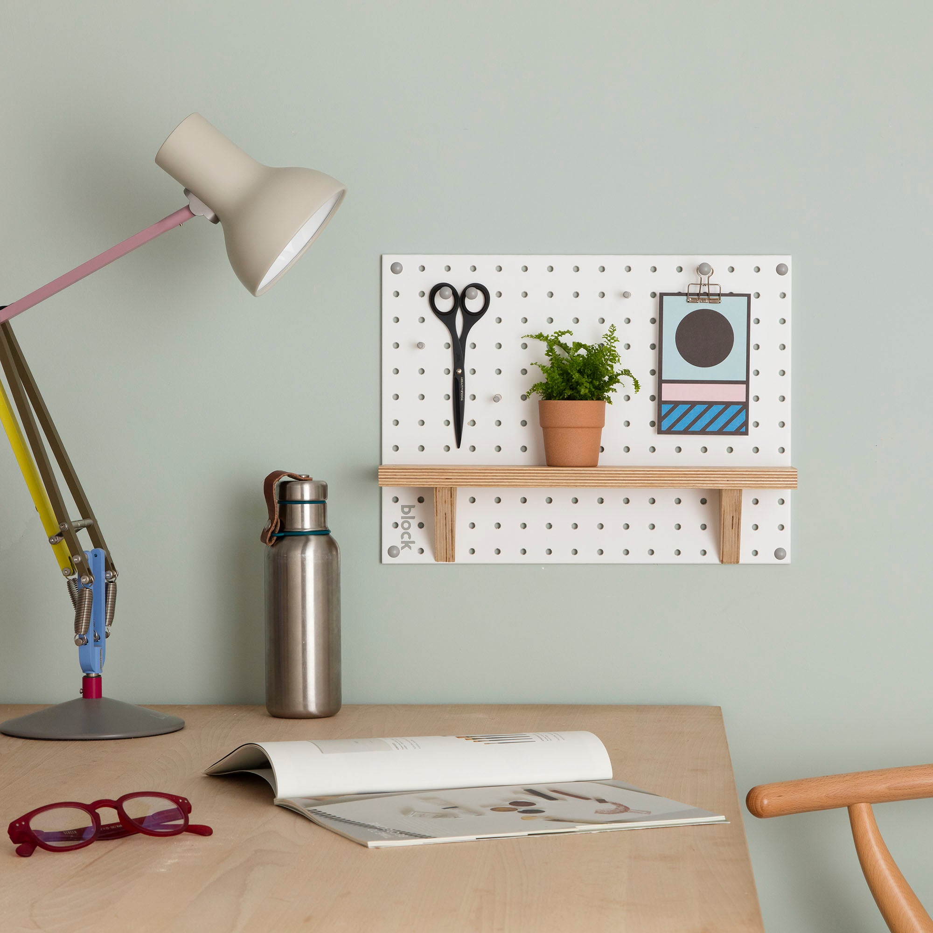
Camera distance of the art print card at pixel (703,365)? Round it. 150 cm
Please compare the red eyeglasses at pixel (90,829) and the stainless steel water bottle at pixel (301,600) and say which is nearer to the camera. the red eyeglasses
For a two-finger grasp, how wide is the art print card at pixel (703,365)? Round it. 9 cm
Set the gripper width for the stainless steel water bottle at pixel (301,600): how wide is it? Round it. 7 cm
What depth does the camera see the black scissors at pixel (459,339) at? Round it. 150 cm
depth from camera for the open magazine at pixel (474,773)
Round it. 111 cm
